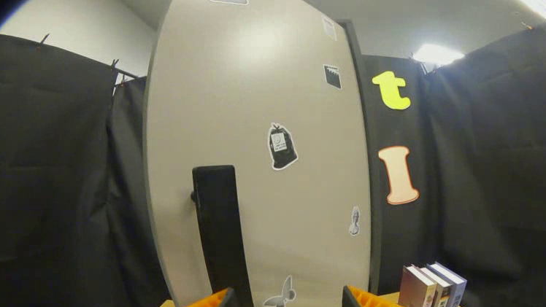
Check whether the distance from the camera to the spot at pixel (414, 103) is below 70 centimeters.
nope
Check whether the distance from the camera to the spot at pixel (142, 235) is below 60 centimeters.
nope
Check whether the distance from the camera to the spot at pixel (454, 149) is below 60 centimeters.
nope
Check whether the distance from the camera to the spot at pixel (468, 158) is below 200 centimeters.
yep
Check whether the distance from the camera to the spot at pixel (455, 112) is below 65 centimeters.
nope
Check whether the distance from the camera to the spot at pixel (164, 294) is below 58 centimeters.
nope
